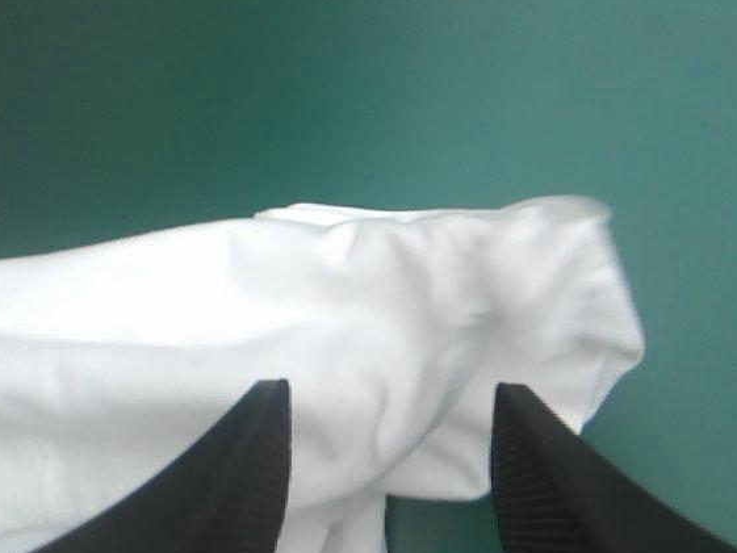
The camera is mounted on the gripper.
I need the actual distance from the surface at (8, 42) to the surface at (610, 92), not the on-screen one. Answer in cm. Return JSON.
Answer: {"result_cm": 22.0}
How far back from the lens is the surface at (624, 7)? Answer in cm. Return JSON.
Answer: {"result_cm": 21.4}
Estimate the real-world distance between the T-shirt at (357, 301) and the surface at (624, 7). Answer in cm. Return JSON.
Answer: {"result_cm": 13.4}
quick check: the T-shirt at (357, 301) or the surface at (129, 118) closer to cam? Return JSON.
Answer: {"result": "T-shirt at (357, 301)"}
